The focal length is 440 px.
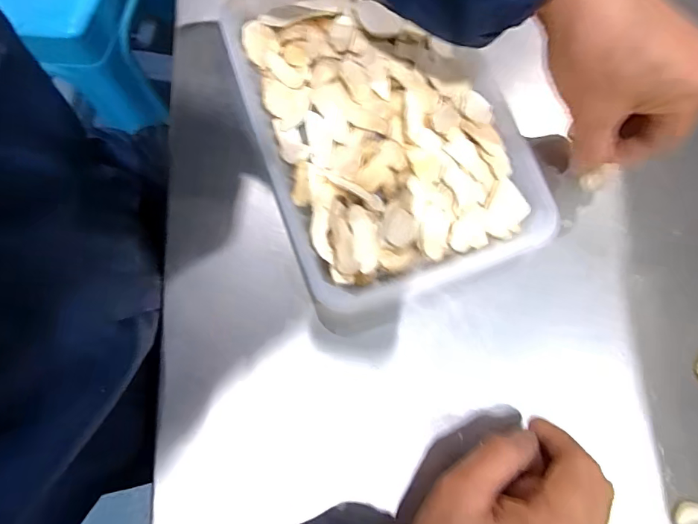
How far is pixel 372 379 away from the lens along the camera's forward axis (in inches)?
11.41

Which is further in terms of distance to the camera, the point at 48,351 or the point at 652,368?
the point at 652,368

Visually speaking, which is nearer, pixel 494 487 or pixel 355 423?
pixel 494 487

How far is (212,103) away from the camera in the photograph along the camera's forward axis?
1.006ft

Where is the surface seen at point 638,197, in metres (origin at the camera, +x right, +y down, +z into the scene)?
(0.205, -0.046, 0.314)

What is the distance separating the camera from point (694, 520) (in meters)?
0.27

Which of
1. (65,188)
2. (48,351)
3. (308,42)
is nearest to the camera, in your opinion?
(48,351)

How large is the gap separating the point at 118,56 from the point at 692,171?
0.75 m

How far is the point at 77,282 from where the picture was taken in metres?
0.20

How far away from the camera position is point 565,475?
0.22 meters

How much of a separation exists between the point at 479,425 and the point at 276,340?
0.14 meters

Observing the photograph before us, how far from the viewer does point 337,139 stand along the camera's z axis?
295 mm

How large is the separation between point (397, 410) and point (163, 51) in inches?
45.73

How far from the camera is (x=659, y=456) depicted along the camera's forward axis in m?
0.28

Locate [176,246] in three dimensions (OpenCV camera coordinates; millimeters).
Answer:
(-116, -11, 288)

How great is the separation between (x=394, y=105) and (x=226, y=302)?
7.03 inches

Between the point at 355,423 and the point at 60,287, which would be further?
the point at 355,423

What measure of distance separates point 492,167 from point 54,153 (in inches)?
10.04

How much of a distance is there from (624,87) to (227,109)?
9.47 inches

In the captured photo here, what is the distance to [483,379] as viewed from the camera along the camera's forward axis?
0.915 feet

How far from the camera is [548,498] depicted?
210 millimetres

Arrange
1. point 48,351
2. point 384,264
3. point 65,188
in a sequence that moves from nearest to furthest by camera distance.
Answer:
1. point 48,351
2. point 65,188
3. point 384,264

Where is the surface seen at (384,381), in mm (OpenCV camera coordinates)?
(23, 77, 288)
